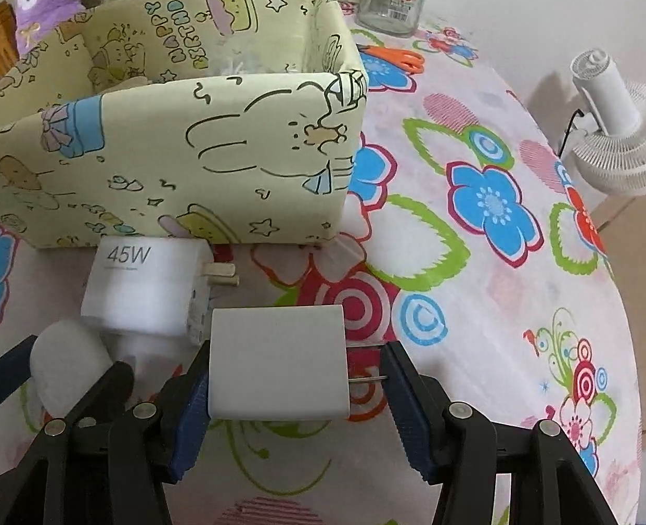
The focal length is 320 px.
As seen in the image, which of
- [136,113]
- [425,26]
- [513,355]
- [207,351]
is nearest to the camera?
[136,113]

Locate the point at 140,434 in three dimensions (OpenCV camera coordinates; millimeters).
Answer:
(-43, 42, 60)

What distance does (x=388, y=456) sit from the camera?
0.403 feet

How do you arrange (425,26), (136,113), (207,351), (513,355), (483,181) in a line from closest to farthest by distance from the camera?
(136,113), (207,351), (513,355), (483,181), (425,26)

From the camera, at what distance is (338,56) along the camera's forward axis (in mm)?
93

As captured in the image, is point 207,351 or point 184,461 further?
point 207,351

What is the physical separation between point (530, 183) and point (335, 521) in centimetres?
26.0

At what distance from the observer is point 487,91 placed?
0.271 meters

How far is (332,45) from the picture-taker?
10.2 centimetres

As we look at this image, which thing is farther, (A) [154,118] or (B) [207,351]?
(B) [207,351]

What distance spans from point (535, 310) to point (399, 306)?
0.301 ft

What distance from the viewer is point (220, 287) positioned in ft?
0.495

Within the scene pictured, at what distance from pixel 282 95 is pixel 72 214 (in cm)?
11.3

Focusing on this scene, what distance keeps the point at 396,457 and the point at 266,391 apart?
3.05 inches

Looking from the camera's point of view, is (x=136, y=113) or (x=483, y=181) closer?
(x=136, y=113)

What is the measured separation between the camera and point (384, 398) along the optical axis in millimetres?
135

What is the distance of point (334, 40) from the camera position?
100 mm

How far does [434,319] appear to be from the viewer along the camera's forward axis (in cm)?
15.4

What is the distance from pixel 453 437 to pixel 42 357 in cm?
17.0

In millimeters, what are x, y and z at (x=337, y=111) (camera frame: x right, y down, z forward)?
(5, -45, 88)

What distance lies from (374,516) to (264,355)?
3.75 inches

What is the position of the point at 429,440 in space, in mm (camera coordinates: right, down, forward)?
(26, 43, 66)

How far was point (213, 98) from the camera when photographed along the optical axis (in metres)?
0.078
